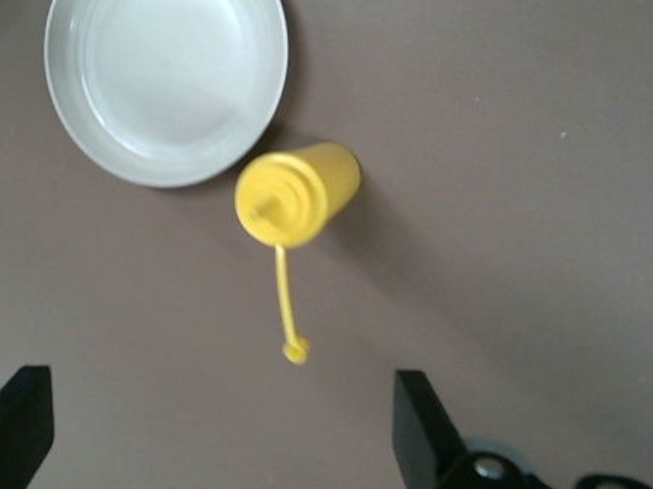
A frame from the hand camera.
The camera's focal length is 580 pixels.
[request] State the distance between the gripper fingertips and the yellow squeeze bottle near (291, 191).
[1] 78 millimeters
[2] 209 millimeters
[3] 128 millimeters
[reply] [3]
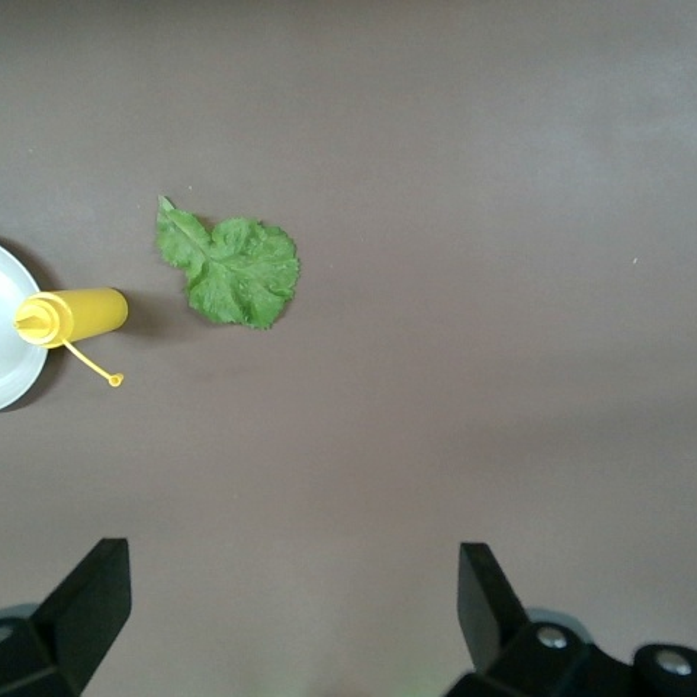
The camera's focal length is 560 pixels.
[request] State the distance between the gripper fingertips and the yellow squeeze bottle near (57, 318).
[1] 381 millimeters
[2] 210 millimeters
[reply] [1]
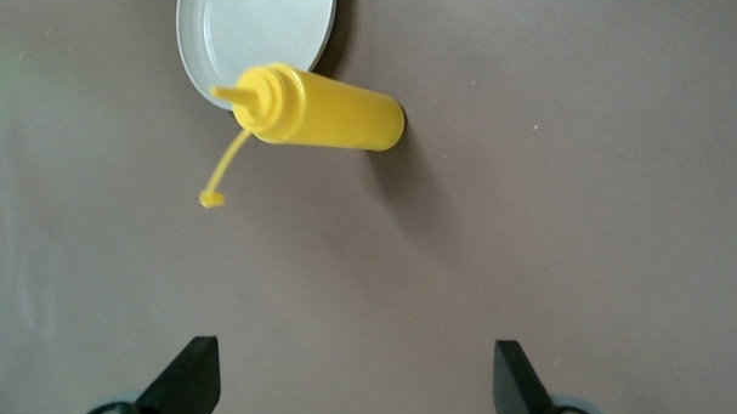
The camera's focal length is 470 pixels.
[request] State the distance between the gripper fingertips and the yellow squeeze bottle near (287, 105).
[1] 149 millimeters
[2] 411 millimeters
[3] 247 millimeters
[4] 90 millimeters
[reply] [1]
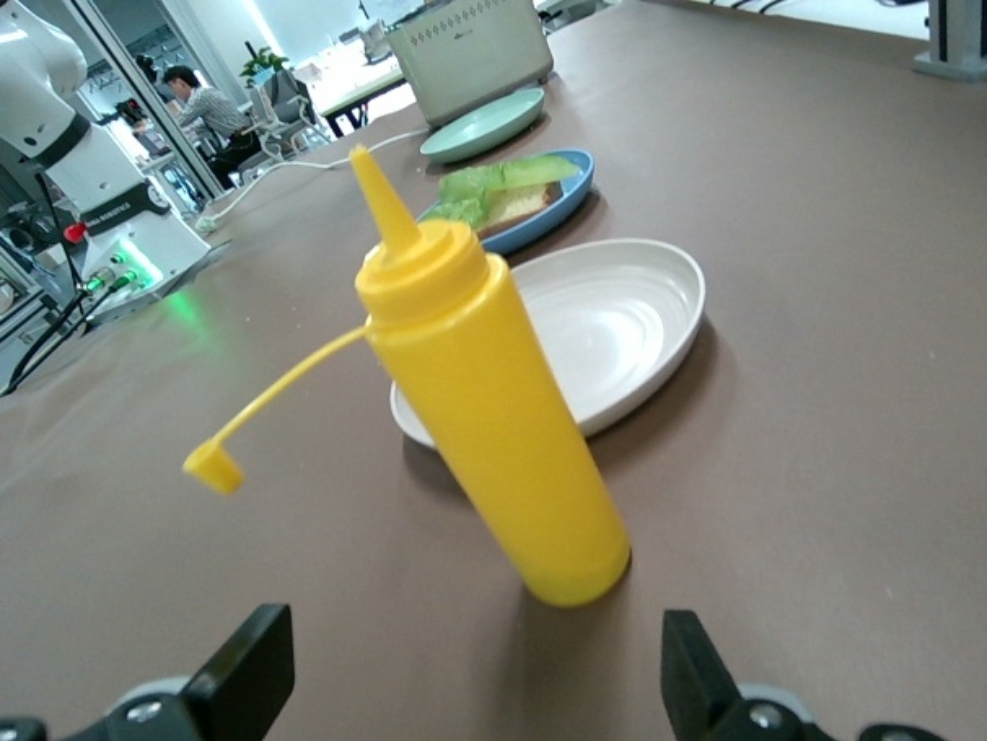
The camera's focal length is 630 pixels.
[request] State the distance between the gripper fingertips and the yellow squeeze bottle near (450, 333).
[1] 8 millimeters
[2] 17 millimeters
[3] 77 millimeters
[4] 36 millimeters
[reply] [3]
